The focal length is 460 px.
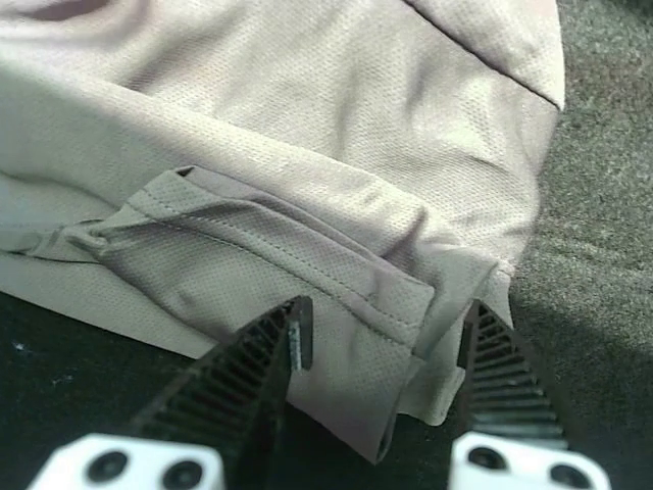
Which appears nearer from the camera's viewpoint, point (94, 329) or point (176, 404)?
point (176, 404)

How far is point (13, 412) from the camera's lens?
19.9 cm

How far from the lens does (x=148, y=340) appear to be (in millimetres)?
183

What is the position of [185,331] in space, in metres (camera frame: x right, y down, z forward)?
(-0.058, 0.033, 0.175)

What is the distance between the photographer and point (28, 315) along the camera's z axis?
0.187 metres

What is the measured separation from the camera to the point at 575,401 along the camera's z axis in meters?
0.199

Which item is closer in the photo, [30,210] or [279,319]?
[279,319]

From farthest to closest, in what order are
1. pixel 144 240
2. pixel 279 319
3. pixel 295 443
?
pixel 295 443
pixel 144 240
pixel 279 319

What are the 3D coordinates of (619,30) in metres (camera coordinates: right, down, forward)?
(0.097, -0.074, 0.158)

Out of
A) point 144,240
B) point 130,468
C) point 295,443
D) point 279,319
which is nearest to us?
point 130,468

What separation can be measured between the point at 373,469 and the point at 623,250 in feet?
0.460

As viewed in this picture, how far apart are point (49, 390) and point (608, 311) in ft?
0.772

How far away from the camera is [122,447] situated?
75 millimetres

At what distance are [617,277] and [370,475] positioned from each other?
13.5cm

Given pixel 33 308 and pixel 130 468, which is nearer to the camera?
pixel 130 468

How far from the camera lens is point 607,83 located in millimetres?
163

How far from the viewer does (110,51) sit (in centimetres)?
14.8

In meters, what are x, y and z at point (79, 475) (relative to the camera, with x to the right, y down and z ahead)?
(-0.040, 0.035, 0.070)

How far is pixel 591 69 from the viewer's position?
161 mm

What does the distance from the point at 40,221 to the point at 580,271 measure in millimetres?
202

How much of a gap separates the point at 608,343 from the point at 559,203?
66 millimetres

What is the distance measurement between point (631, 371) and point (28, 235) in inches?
9.55

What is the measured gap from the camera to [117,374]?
195 millimetres
